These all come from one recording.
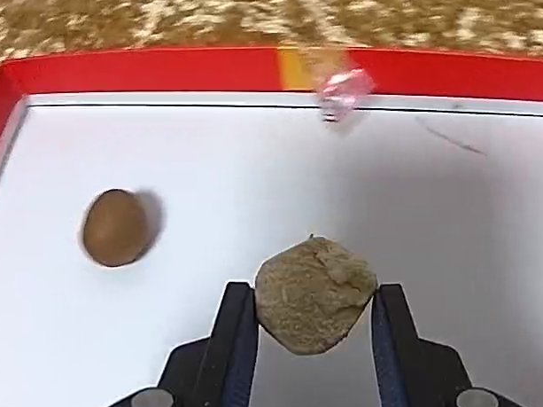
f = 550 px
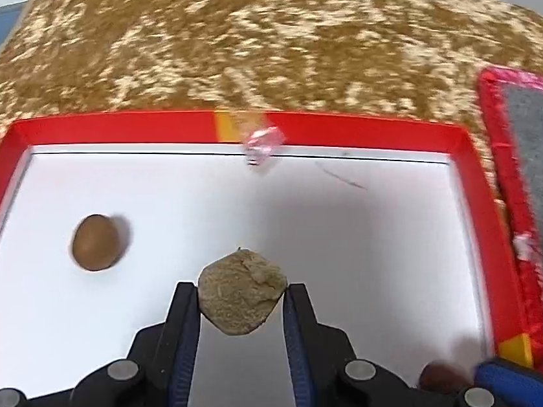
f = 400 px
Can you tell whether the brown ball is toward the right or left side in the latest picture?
Left.
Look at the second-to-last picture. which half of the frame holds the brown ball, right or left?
Left.
